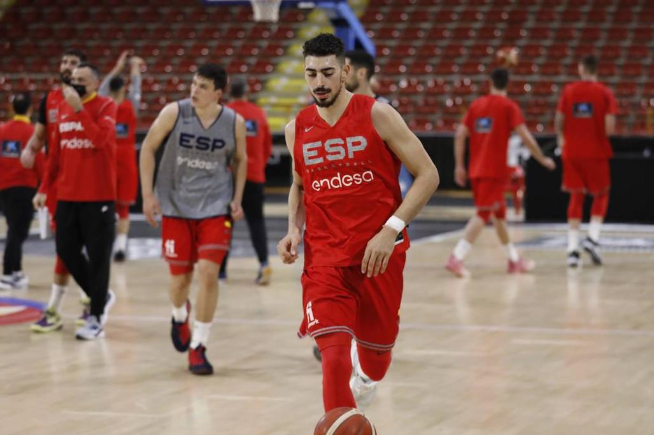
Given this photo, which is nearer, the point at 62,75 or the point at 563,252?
the point at 62,75

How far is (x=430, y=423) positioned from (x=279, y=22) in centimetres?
2285

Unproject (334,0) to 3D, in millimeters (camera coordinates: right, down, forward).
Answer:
(105, -2959, 17630)

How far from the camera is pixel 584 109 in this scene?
42.6ft

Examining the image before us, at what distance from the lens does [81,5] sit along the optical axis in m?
29.8

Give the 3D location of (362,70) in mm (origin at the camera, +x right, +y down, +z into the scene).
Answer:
(218, -913, 8028)

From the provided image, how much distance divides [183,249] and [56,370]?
1061mm

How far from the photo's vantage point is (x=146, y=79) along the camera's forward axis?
26350 millimetres

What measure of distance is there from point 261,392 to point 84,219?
2.12 meters

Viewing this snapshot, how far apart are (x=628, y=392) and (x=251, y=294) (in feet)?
15.1

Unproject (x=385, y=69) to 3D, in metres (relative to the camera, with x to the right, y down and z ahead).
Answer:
(1.15, -2.91, 25.35)

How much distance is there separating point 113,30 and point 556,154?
45.9 feet

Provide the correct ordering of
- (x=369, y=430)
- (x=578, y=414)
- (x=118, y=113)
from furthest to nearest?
(x=118, y=113) → (x=578, y=414) → (x=369, y=430)

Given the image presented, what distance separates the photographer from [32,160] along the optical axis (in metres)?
8.97

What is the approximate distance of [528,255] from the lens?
13.9m

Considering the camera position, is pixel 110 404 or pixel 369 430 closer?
pixel 369 430

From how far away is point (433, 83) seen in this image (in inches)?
964

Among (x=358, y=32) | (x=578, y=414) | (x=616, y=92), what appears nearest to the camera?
(x=578, y=414)

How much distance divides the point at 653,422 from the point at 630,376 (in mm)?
1184

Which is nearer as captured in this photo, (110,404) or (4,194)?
(110,404)

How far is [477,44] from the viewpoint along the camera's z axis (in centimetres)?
2558

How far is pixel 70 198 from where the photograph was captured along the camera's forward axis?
8.52m

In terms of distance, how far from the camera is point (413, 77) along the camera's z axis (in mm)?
24922
